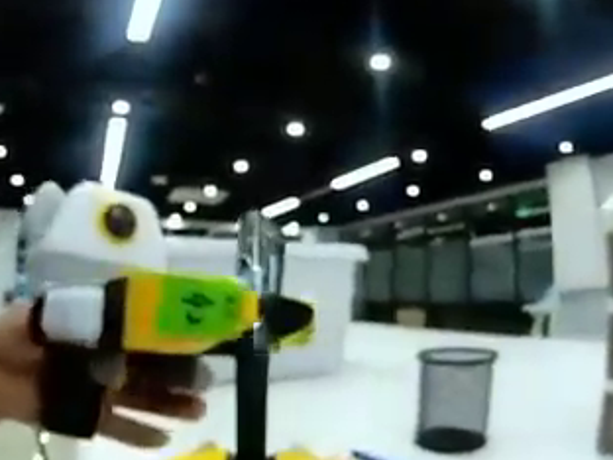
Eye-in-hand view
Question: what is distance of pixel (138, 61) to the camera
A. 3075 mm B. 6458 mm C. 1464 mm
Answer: A. 3075 mm

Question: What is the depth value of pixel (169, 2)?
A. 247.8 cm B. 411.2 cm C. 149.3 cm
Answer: A. 247.8 cm

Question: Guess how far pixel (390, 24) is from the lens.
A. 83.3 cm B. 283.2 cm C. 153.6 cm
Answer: B. 283.2 cm

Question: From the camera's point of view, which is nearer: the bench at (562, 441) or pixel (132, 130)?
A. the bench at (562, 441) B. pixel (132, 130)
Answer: A. the bench at (562, 441)

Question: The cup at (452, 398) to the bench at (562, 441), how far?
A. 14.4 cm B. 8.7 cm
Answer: A. 14.4 cm

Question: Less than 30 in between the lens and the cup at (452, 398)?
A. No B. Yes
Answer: B. Yes

